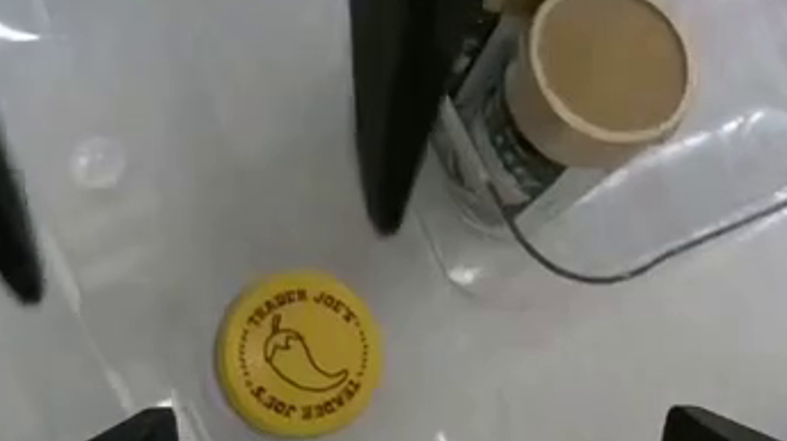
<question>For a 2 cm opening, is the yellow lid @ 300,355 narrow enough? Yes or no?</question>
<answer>No.</answer>
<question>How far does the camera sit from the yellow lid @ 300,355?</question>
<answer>215 mm.</answer>
